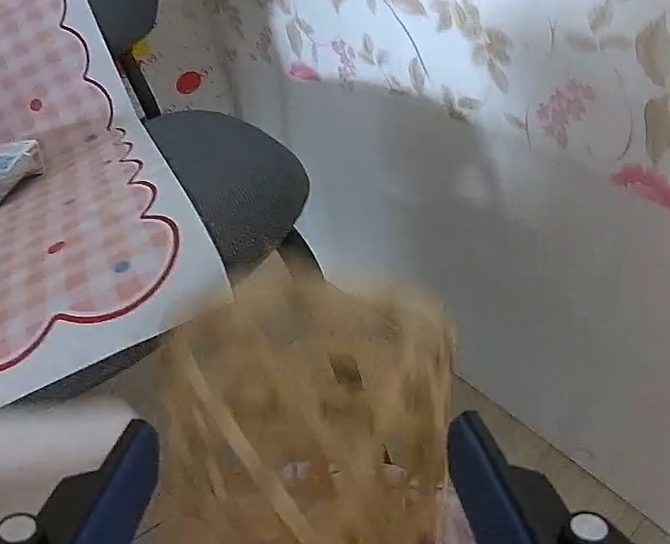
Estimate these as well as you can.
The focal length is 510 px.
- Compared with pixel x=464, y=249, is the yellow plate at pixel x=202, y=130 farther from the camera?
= Not in this picture.
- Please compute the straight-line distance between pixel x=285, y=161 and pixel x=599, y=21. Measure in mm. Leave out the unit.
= 273
